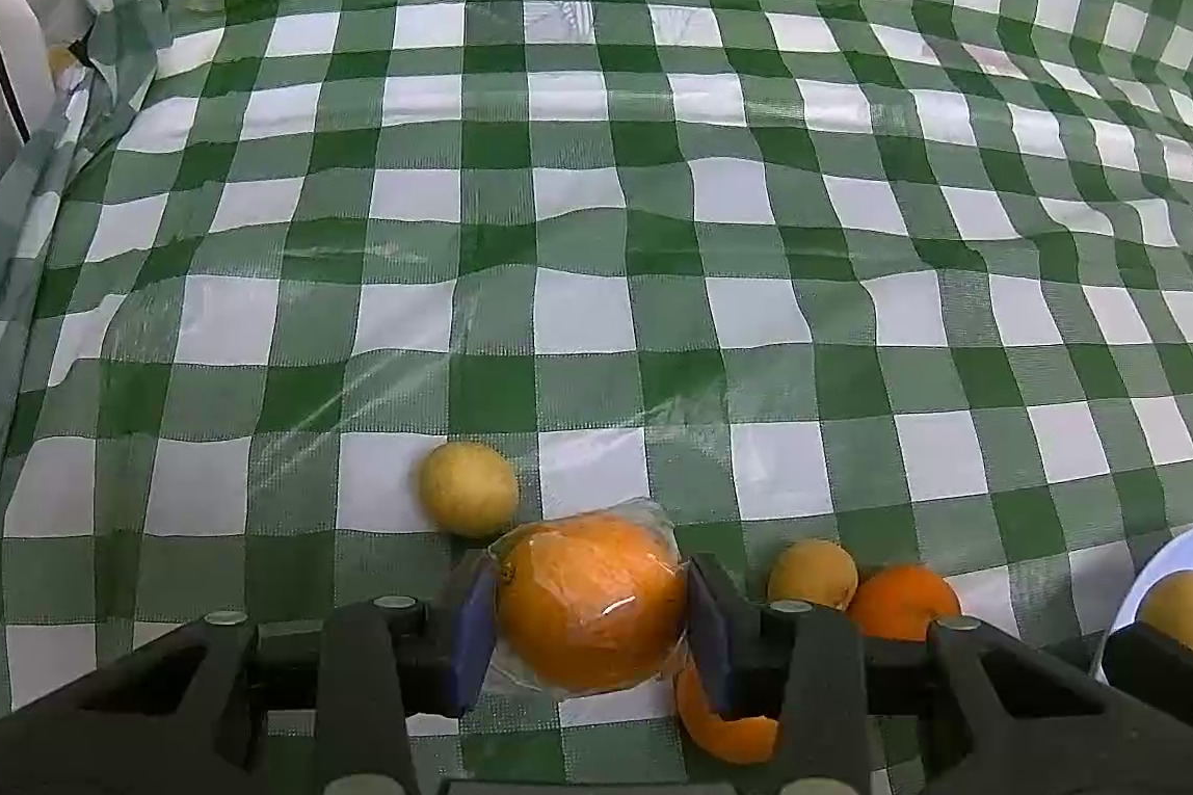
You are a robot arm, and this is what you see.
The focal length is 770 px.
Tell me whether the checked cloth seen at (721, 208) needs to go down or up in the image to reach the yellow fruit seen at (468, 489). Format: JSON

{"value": "down"}

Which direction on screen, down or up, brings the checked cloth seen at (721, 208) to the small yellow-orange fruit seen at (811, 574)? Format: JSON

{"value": "down"}

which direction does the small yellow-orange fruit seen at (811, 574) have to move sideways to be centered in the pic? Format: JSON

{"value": "left"}

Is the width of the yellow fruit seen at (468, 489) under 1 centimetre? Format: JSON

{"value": false}

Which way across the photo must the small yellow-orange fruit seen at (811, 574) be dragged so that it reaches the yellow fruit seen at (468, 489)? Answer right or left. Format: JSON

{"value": "left"}

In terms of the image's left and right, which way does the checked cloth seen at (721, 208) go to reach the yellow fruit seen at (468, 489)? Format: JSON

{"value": "left"}

